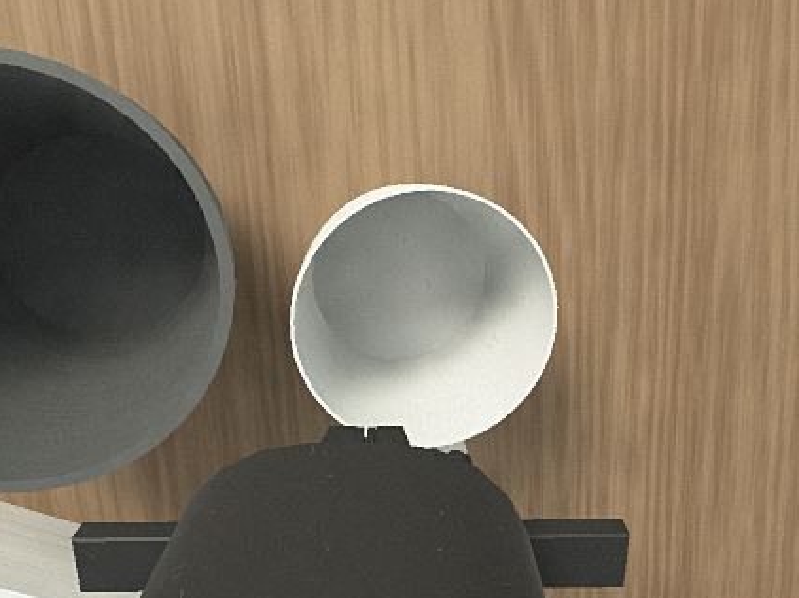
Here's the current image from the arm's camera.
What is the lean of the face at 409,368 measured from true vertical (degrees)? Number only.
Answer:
8
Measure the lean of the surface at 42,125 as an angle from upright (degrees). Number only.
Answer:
15
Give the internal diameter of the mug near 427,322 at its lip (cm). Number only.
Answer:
9
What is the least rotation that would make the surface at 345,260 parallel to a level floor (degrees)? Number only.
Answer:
0
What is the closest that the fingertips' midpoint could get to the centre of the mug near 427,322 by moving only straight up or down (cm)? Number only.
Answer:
3
